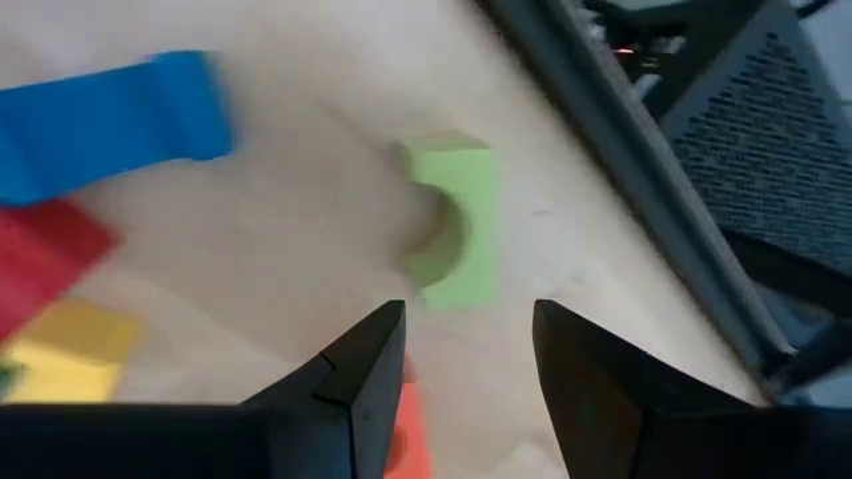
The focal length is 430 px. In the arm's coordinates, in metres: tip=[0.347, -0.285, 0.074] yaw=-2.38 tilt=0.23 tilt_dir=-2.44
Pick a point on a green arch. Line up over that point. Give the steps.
Green arch: at (451, 226)
Spot straight below the gripper: (411, 219)
Error right in the image ≈ 0.015 m
Error up in the image ≈ 0.000 m
Image right, in the arm's axes = (cos(yaw), sin(yaw)) = (cos(-2.38), sin(-2.38)) = (-0.724, -0.690)
Image up, in the arm's axes = (-sin(yaw), cos(yaw)) = (0.690, -0.724)
Move = error right · image right + error up · image up = 0.015 · (-0.724, -0.690) + 0.000 · (0.690, -0.724) = (-0.011, -0.010) m
Goal = tip + move = (0.347, -0.285) + (-0.011, -0.010) = (0.336, -0.295) m
Length of the move = √((-0.011)² + (-0.010)²) = 0.015 m
Lined up before the move (within 0.02 m)? 0.015 < 0.02, so yes
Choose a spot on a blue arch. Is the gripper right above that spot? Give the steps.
Blue arch: at (112, 121)
Spot straight below the gripper: (411, 219)
Error right in the image ≈ -0.094 m
Error up in the image ≈ 0.044 m
Image right, in the arm's axes = (cos(yaw), sin(yaw)) = (cos(-2.38), sin(-2.38)) = (-0.724, -0.690)
Image up, in the arm's axes = (-sin(yaw), cos(yaw)) = (0.690, -0.724)
Move = error right · image right + error up · image up = -0.094 · (-0.724, -0.690) + 0.044 · (0.690, -0.724) = (0.098, 0.033) m
Goal = tip + move = (0.347, -0.285) + (0.098, 0.033) = (0.445, -0.252) m
Length of the move = √(0.098² + 0.033²) = 0.103 m
Lined up (within 0.02 m)? 0.103 ≥ 0.02, so no
